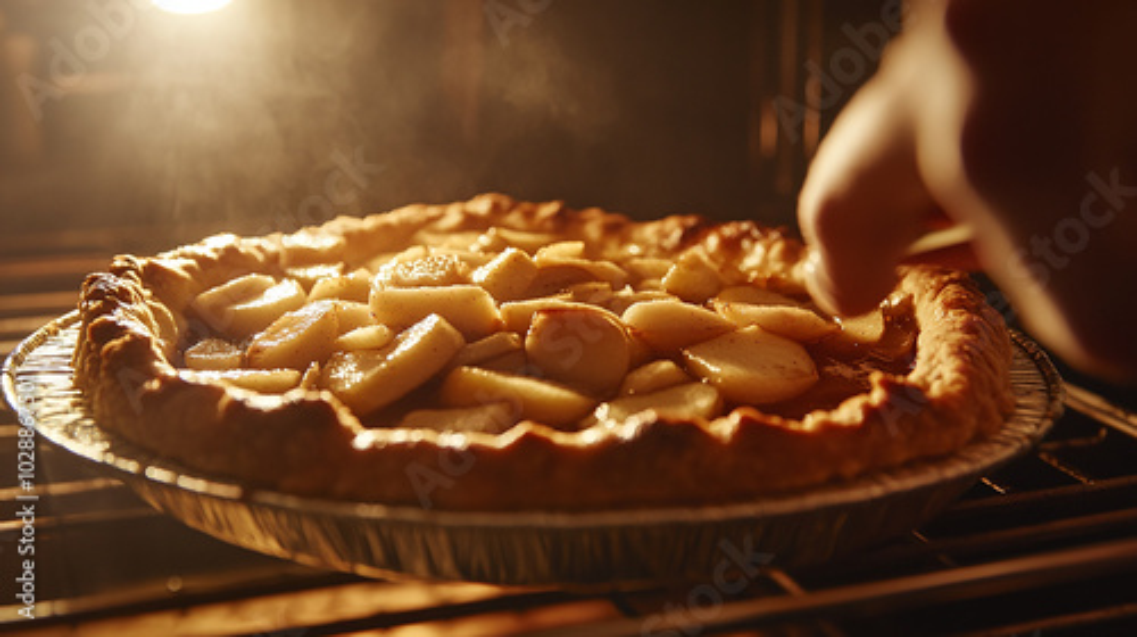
What's the biggest dimension of the golden pie crust at (526, 453)?
A: 6 centimeters
B: 3 centimeters
C: 11 centimeters
D: 22 centimeters
-> D
Find the distance between the glazed apple piece at (515, 394) and the apple pie at (526, 358).
A: 3 centimeters
B: 1 centimeter
-> A
